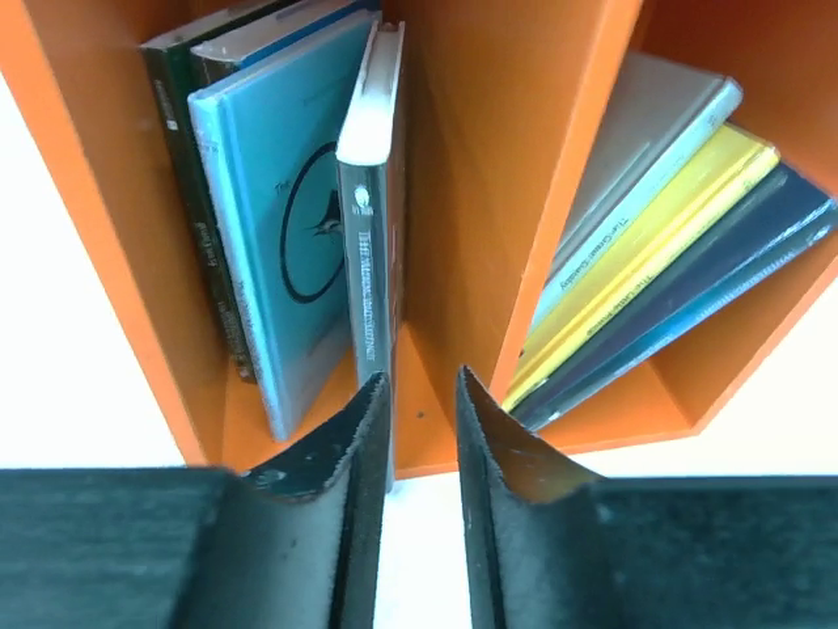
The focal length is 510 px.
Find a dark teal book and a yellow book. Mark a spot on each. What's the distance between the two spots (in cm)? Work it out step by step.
Dark teal book: pixel (783, 215), depth ≈ 24.8 cm
Yellow book: pixel (735, 160), depth ≈ 26.0 cm
Gap across the image ≈ 3.5 cm
Depth gap = 26.0 - 24.8 = 1.2 cm
Distance = √(gap across the image² + depth gap²) = √(3.5² + 1.2²) = 3.7 cm
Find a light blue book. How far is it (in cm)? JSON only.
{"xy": [266, 123], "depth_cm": 21.1}
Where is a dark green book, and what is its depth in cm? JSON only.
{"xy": [173, 77], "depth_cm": 20.1}
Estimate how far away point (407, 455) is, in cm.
33.1
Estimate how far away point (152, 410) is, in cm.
34.4
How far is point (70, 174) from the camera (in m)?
0.154
